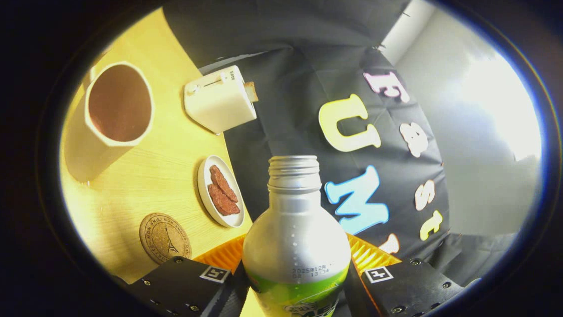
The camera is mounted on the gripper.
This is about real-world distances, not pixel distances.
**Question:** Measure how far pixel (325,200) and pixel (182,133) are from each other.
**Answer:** roughly 609mm

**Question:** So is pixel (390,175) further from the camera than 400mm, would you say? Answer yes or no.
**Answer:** yes

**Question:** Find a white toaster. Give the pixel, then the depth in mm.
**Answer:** (219,100), 361mm

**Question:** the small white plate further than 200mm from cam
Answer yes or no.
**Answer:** yes

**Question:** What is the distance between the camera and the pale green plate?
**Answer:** I can't spot any pale green plate.

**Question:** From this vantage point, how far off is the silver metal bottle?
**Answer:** 71mm or so.

